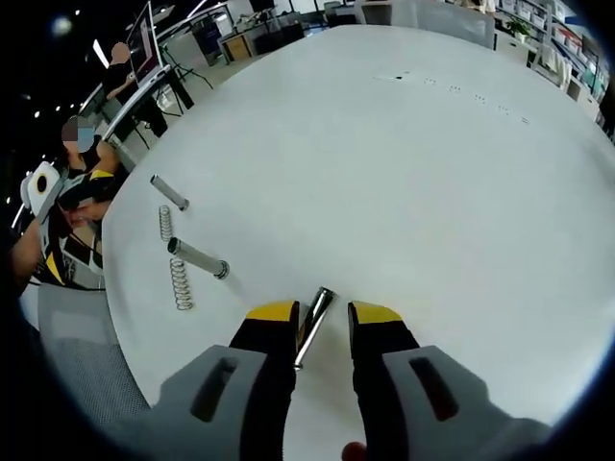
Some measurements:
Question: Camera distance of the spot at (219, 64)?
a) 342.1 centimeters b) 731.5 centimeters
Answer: a

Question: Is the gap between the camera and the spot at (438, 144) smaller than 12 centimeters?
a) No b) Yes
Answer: a

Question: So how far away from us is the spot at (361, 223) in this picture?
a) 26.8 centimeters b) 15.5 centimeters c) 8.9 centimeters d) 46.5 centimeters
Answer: b

